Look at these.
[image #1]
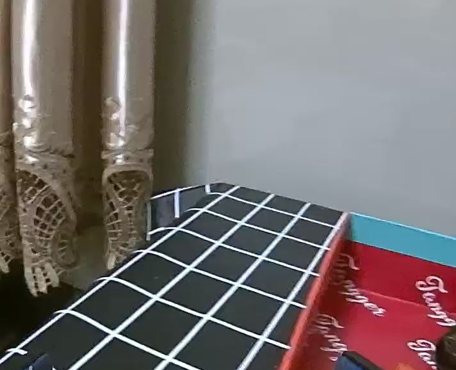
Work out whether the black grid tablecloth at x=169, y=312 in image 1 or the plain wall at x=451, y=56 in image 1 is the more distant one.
The plain wall.
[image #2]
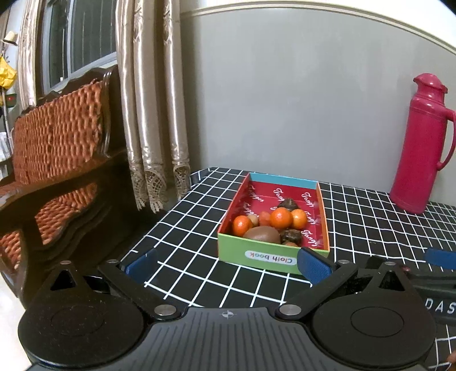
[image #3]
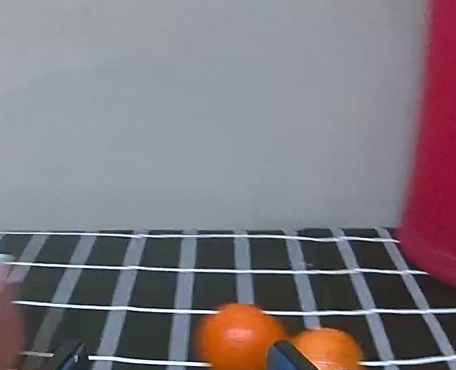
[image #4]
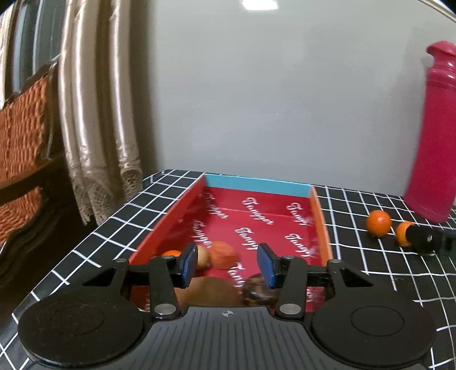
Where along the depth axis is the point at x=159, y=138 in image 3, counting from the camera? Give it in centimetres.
~41.1 cm.
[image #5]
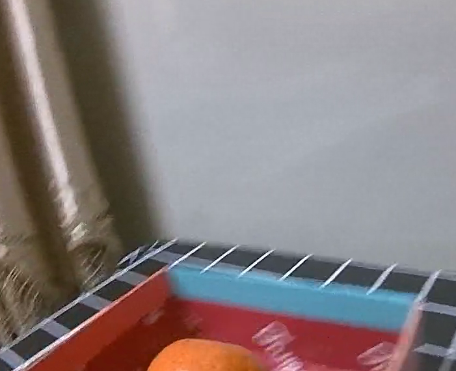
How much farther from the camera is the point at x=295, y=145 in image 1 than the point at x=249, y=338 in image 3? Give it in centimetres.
31.4 cm.
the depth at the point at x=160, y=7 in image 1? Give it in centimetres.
~56.1 cm.
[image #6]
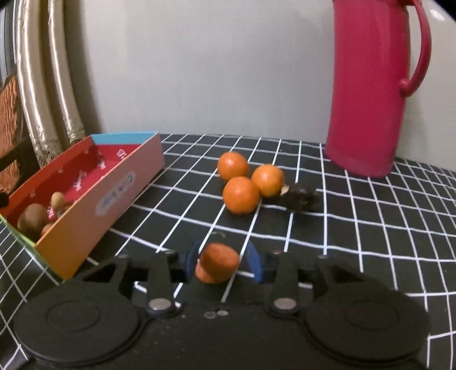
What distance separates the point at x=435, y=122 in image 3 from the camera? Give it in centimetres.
~32.9 cm.
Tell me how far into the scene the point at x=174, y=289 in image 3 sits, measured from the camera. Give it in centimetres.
~32.3 cm.
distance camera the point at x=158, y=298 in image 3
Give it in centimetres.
~31.3 cm.
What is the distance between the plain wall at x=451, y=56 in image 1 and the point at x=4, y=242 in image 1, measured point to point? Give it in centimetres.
~53.5 cm.
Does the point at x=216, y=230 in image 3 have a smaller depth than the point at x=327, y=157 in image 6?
No.
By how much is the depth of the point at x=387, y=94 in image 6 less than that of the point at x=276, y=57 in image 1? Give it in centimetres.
32.3 cm.
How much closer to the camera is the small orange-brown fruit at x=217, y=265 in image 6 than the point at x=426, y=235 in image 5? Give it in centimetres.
26.4 cm.
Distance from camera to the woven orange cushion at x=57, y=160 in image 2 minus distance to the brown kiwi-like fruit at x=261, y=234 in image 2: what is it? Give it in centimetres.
~44.8 cm.
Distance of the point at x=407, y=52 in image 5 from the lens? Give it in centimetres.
~36.7 cm.
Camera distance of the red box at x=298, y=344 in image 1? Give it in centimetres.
~19.9 cm.
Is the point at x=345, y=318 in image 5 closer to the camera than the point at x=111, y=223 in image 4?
Yes.
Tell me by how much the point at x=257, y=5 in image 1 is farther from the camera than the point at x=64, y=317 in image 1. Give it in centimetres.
~23.3 cm.
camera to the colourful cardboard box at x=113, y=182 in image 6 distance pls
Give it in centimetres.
~22.2 cm.
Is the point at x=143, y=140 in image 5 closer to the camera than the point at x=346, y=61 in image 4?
No.
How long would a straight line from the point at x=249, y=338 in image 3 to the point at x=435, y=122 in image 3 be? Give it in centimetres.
~20.5 cm.
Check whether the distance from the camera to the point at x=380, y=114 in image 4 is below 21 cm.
No.
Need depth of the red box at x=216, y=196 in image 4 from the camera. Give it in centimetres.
~34.2 cm.
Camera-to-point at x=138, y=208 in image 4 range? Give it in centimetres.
~34.9 cm.
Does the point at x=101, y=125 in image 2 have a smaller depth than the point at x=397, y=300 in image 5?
No.
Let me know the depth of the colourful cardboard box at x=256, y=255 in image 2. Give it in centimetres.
~30.8 cm.
